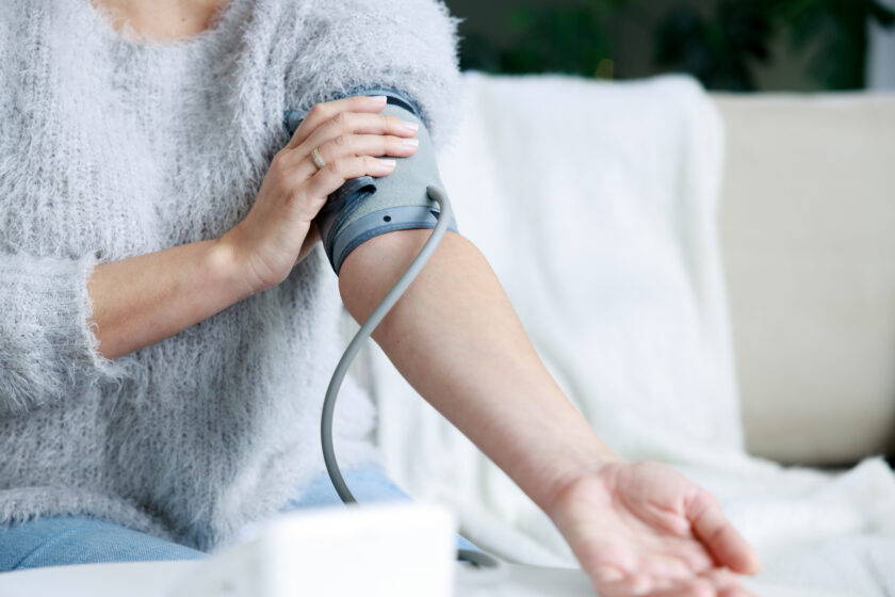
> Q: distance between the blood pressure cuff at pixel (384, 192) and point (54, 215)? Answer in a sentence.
My estimate is 26.2 cm.
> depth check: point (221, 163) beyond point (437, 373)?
yes
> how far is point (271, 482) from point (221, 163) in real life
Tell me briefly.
Straight line: 27.0 cm.
